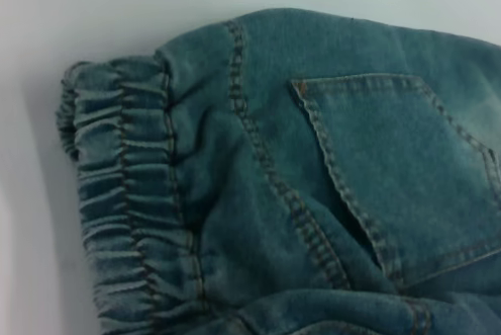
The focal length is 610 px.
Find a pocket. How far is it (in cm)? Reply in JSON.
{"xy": [420, 184], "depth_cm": 33.8}
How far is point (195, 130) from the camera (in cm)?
25.3
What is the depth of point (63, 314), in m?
0.21
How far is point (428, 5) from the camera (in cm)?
44.0
